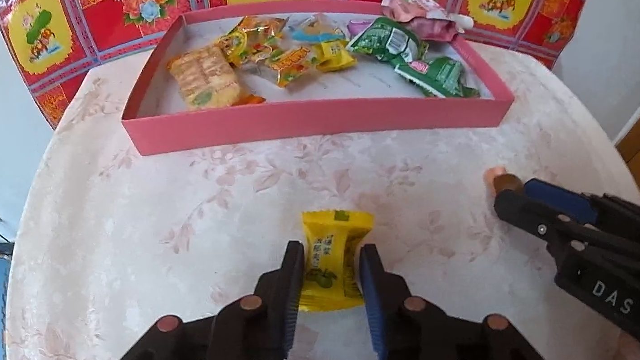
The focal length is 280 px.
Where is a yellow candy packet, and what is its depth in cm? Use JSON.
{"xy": [334, 252], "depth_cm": 11.0}
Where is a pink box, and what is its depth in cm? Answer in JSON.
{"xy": [317, 126], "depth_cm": 16.5}
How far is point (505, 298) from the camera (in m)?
0.120
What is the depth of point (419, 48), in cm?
21.6
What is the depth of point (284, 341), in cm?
6.6
